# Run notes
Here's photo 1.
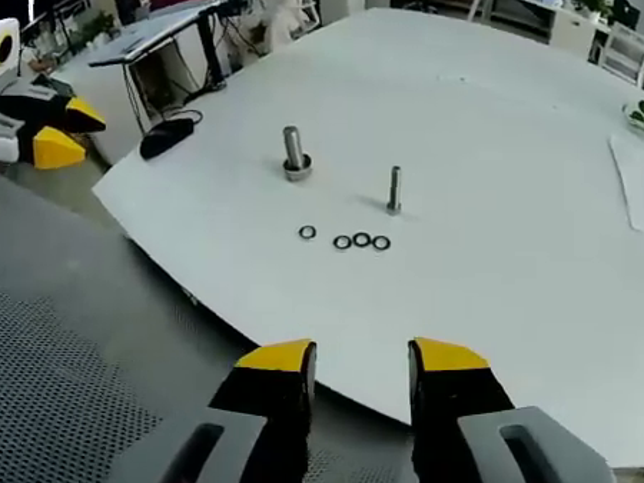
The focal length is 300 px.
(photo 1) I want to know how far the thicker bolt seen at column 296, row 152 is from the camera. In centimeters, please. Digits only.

35.0

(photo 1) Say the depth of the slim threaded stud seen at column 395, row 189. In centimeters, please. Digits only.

30.3

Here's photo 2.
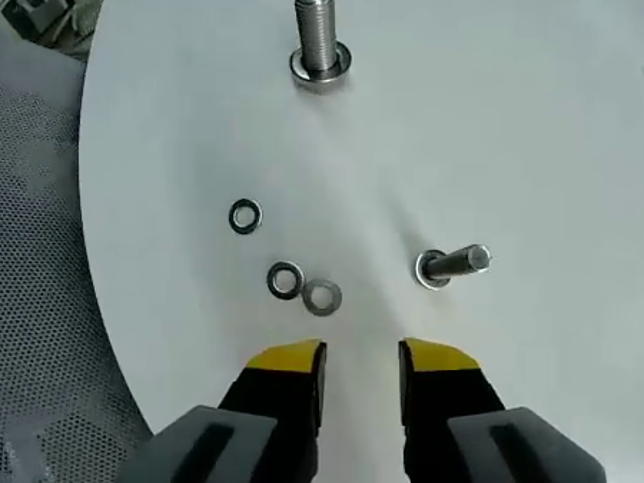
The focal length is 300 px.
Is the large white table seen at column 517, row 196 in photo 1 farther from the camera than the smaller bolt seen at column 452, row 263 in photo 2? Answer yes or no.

yes

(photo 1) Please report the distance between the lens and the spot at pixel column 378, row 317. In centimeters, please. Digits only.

26.3

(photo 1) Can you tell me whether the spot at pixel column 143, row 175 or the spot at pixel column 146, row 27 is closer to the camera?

spot at pixel column 143, row 175

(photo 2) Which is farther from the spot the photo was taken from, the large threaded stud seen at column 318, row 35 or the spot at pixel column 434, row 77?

spot at pixel column 434, row 77

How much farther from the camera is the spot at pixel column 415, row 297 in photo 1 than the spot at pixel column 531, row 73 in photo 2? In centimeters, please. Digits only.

10.4

